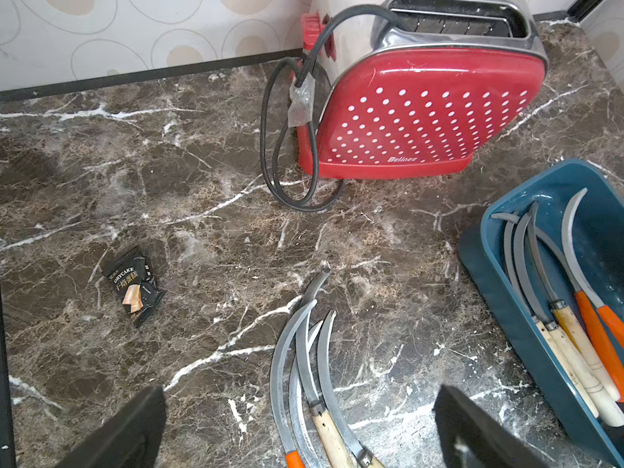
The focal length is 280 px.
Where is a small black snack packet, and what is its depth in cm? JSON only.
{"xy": [131, 277], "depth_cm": 33.0}
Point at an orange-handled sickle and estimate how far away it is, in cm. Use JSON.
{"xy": [600, 340], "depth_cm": 39.7}
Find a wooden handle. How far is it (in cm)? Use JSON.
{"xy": [338, 454], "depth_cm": 31.3}
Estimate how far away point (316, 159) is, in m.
0.307
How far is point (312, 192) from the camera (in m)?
0.318
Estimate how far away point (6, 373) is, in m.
0.314
